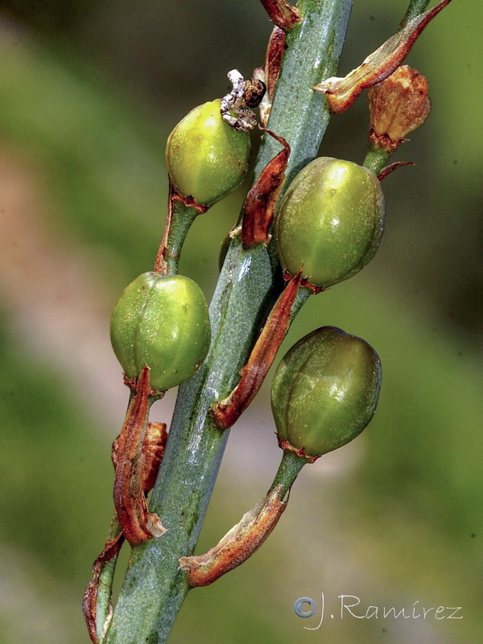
How long is the dry brown sheath at (134, 470), as best you can tell?
1.5 cm
What is the true 3D distance from the dry brown sheath at (134, 470) to the unripe green fruit at (330, 221)?
2.7 cm
narrower than 2.1 cm, the dark green capsule at (324, 391)?
A: No
B: Yes
B
